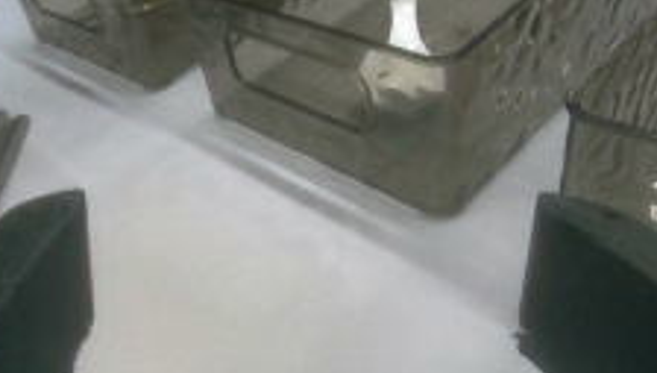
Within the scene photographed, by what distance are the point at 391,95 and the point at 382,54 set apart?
17mm

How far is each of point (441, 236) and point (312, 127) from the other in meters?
0.074

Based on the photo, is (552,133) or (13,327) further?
(552,133)

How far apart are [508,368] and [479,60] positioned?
10.4 cm

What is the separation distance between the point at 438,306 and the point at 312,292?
1.85 inches

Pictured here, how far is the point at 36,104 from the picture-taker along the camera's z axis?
37.7 cm

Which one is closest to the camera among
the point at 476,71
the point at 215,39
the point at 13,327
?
the point at 13,327

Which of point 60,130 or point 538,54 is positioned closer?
point 538,54

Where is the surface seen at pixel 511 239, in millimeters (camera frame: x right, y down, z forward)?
(70, 20, 257)

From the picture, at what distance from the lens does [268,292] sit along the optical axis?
0.250m

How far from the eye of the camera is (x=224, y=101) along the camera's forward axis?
0.328 metres

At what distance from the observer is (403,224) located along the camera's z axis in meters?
0.269

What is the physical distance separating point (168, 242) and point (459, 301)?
124 millimetres

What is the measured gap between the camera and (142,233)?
281mm

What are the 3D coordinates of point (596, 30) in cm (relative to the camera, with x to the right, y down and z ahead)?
(12.0, -7.0, 30.5)

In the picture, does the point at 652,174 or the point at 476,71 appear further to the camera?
the point at 476,71

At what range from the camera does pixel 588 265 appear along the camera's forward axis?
0.285 feet

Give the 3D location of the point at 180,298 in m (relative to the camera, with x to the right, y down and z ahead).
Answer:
(-0.060, 0.045, 0.252)

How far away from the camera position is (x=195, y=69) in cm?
38.1

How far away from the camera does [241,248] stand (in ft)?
0.879

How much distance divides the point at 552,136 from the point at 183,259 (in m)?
0.173

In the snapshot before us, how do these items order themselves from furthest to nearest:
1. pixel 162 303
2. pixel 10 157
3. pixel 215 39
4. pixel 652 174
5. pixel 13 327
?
1. pixel 10 157
2. pixel 215 39
3. pixel 162 303
4. pixel 652 174
5. pixel 13 327

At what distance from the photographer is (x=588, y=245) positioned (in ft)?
0.285
